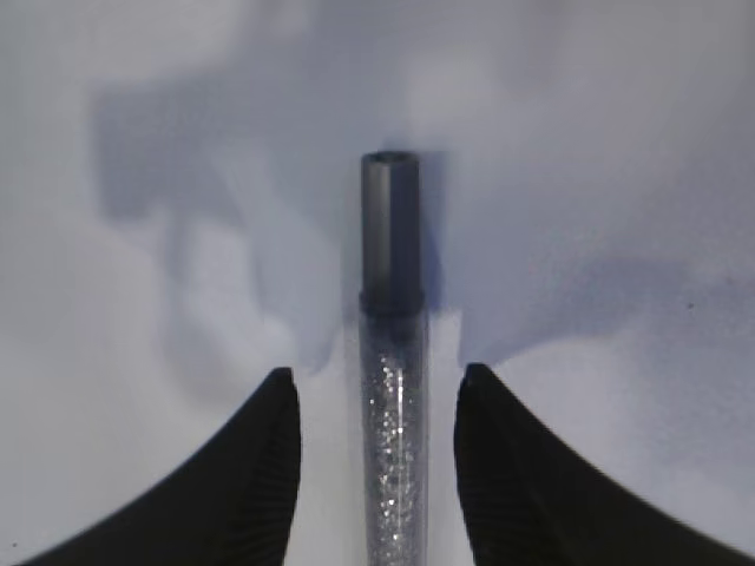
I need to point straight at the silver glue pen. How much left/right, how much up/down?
Right: 0.4 cm, then up: 1.2 cm

